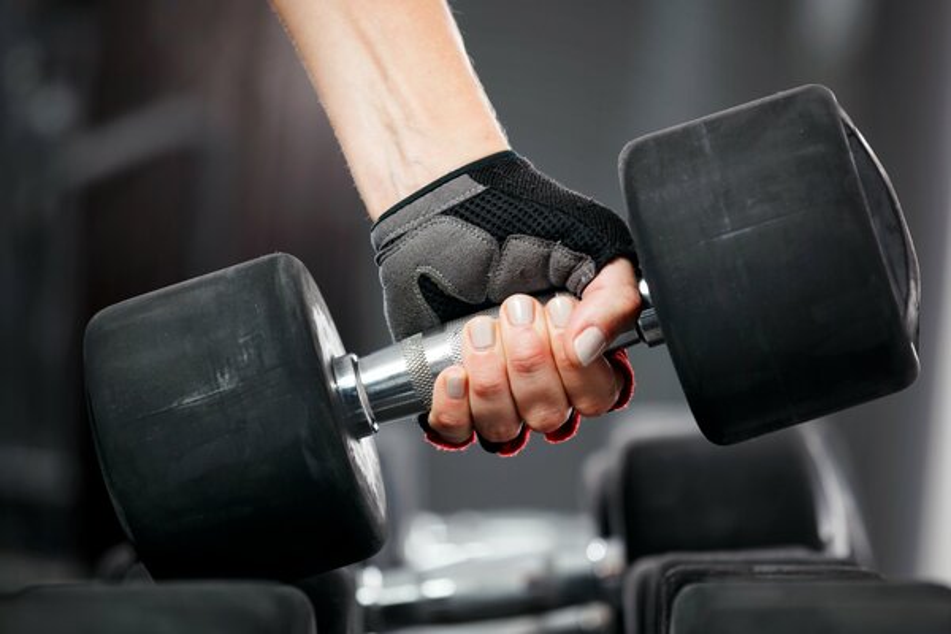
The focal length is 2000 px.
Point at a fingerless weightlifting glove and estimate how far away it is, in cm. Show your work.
Pixel: (492, 255)
Opposite edges: (378, 262), (631, 246)
Size in pixels = √((631 − 378)² + (262 − 246)²) = 254 px
Real size ≈ 10.5 cm
Distance from the camera = focal length × real size ÷ size in pixels = 2000 × 10.5 ÷ 254 = 82.7 cm
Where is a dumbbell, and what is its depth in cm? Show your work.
Pixel: (306, 411)
Opposite edges: (103, 468), (902, 227)
Size in pixels = √((902 − 103)² + (468 − 227)²) = 835 px
Real size ≈ 32.1 cm
Distance from the camera = focal length × real size ÷ size in pixels = 2000 × 32.1 ÷ 835 = 76.9 cm
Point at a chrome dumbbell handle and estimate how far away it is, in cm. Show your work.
Pixel: (422, 365)
Opposite edges: (336, 390), (653, 311)
Size in pixels = √((653 − 336)² + (390 − 311)²) = 327 px
Real size ≈ 13.3 cm
Distance from the camera = focal length × real size ÷ size in pixels = 2000 × 13.3 ÷ 327 = 81.3 cm
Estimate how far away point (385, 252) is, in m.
0.837
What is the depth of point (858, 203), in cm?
73.9
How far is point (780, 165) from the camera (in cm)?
74.8
